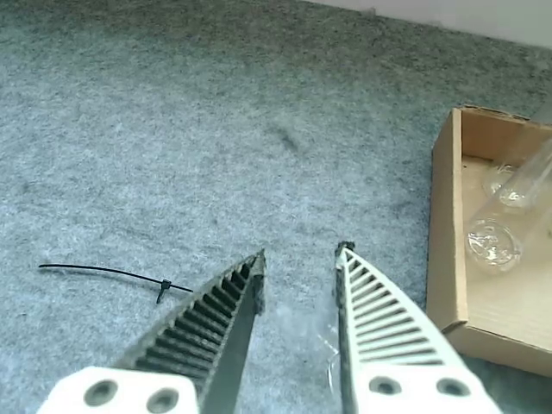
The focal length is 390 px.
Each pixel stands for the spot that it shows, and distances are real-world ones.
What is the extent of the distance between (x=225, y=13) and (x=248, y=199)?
0.704 feet

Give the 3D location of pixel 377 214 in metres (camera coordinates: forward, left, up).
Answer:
(0.259, -0.067, -0.005)

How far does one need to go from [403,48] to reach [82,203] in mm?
301

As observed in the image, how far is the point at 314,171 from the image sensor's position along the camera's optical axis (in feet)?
0.91

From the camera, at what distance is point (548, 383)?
8.14 inches

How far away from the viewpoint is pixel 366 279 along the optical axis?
0.377ft

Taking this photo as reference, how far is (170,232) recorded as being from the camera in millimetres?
244

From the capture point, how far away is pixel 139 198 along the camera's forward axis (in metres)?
0.26

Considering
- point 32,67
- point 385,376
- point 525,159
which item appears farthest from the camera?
point 32,67

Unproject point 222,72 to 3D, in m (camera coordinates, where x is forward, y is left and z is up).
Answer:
(0.328, 0.046, 0.114)

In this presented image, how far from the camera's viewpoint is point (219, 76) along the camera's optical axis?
0.33 m

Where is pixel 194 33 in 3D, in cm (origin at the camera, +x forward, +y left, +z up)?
(35.4, 7.4, 15.8)

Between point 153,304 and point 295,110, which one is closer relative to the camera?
point 153,304

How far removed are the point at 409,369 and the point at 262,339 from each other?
144 mm

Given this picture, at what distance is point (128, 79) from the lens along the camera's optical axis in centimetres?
31.7

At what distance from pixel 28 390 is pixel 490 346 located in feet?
0.75

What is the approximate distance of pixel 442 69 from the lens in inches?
13.63

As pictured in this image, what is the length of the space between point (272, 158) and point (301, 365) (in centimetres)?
14.1

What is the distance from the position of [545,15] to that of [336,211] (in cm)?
28.9

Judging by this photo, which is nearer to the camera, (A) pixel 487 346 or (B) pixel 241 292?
(B) pixel 241 292

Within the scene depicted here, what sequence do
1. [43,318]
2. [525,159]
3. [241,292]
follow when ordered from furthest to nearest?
[525,159], [43,318], [241,292]

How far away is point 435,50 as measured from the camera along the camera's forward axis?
360 millimetres
